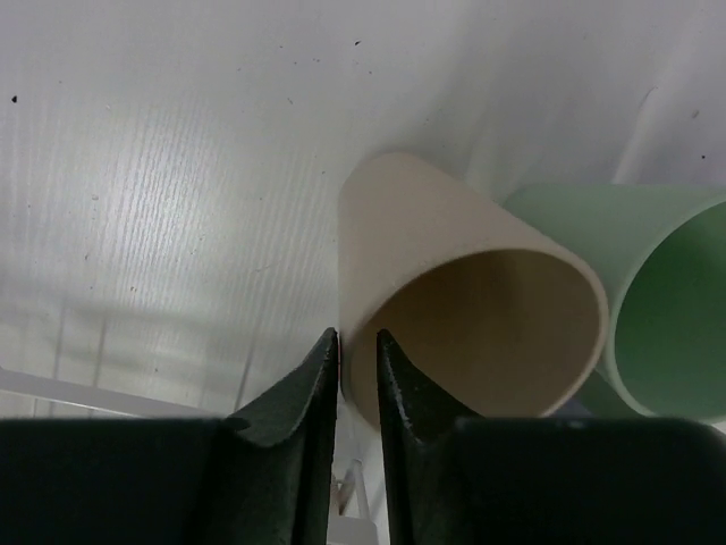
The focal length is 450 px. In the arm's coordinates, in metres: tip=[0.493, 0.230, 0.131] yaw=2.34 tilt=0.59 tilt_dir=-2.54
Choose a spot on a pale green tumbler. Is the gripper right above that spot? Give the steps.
Pale green tumbler: pixel (669, 307)
Going straight down, the gripper lands at: (334, 254)
Error right in the image ≈ 0.150 m
Error up in the image ≈ -0.010 m
Image right, in the arm's axes = (cos(yaw), sin(yaw)) = (cos(2.34), sin(2.34)) = (-0.696, 0.718)
Image up, in the arm's axes = (-sin(yaw), cos(yaw)) = (-0.718, -0.696)
Move = error right × image right + error up × image up = 0.150 × (-0.696, 0.718) + (-0.010) × (-0.718, -0.696) = (-0.097, 0.115) m
New position = tip + move = (0.493, 0.230) + (-0.097, 0.115) = (0.396, 0.345) m
Length of the move = √((-0.097)² + 0.115²) = 0.150 m
Lined up (within 0.02 m)? 0.150 ≥ 0.02, so no
